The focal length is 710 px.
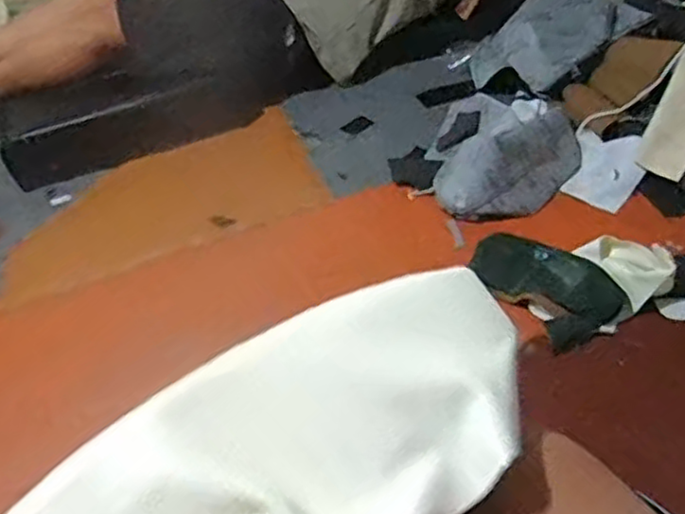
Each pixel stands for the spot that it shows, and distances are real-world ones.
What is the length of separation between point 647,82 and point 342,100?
684 mm

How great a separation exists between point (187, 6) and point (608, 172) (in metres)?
0.969

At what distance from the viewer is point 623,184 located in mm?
1297

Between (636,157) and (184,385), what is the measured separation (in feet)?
3.585

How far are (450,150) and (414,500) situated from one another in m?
1.025

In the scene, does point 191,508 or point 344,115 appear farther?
point 344,115

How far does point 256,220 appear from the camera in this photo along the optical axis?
55.97 inches

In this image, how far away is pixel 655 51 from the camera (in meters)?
1.359

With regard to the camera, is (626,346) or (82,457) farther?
(626,346)

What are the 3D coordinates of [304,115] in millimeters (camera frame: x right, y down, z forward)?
(-83, -324, 1621)

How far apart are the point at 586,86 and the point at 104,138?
1.065 m

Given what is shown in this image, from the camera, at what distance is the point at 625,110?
1380mm

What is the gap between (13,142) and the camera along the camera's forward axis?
158.4 cm

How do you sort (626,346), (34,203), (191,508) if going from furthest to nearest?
(34,203) → (626,346) → (191,508)

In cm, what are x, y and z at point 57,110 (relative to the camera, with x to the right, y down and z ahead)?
(-59.9, -31.8, 159.4)

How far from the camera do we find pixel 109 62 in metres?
1.586

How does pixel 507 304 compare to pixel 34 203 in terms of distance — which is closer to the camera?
pixel 507 304

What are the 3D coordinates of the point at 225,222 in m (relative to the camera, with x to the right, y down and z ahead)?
(-0.221, -0.070, 1.422)

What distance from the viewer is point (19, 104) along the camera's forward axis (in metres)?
1.575

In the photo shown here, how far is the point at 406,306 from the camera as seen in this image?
53.0 cm

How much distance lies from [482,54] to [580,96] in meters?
0.278

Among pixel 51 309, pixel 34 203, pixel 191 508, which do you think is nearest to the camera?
pixel 191 508

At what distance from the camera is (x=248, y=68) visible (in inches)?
63.96
